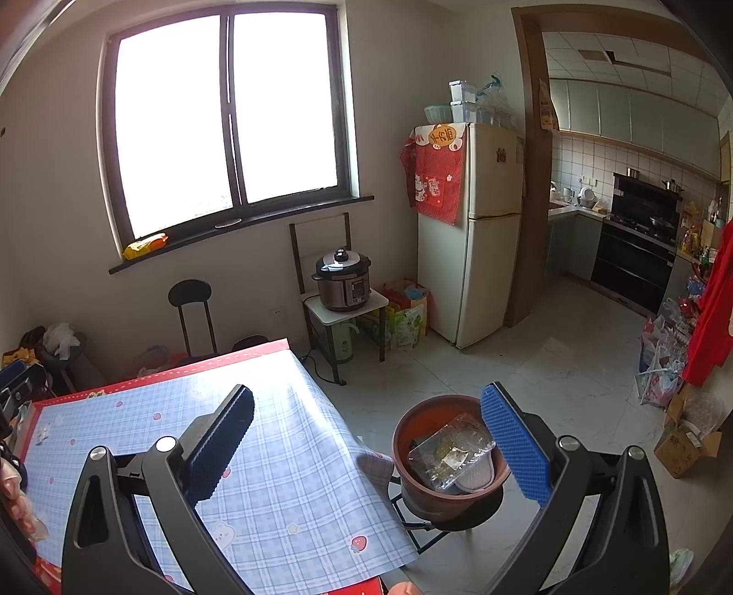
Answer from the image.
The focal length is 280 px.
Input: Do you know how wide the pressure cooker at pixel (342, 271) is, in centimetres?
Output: Close to 27.5 cm.
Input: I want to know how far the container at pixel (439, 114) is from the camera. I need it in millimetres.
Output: Looks like 1274 mm.
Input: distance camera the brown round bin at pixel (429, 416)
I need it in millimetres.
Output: 590 mm from the camera.
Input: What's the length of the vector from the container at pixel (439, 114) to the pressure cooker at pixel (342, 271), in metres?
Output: 1.041 m or so.
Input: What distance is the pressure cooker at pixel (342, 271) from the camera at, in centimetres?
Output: I'd estimate 132.6 cm.
